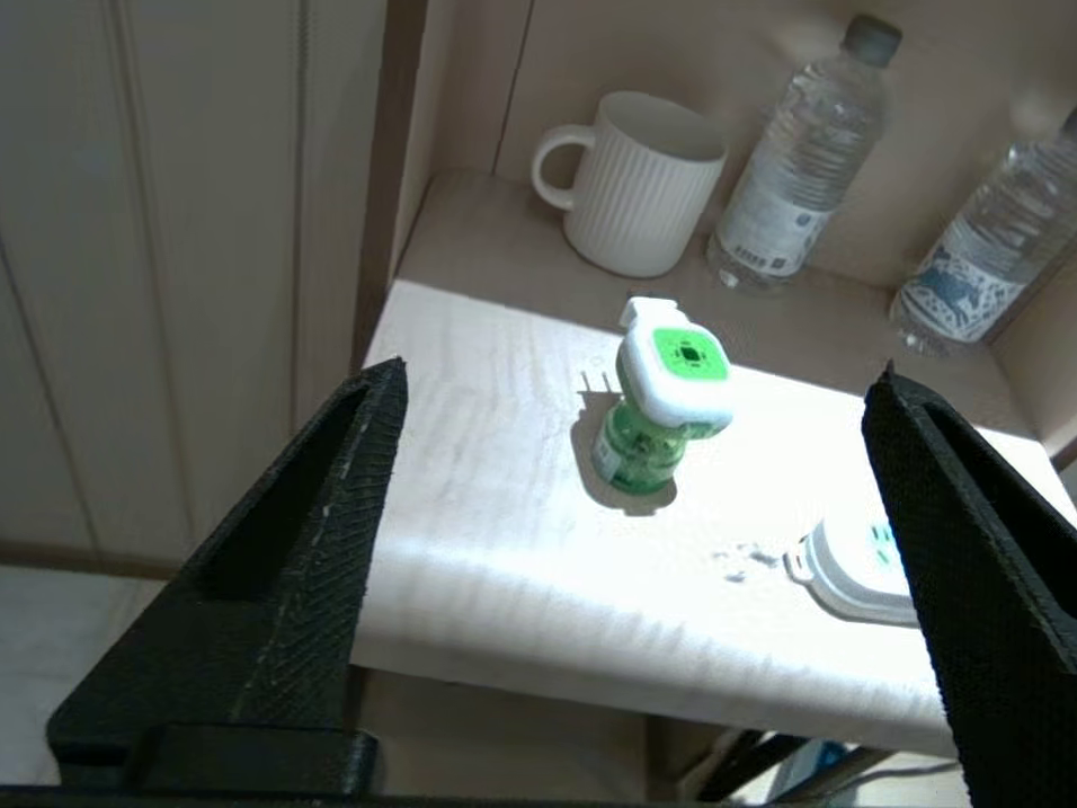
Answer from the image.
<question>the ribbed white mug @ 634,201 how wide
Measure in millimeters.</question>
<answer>about 113 mm</answer>
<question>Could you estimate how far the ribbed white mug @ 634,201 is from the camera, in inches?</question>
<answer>about 18.2 in</answer>
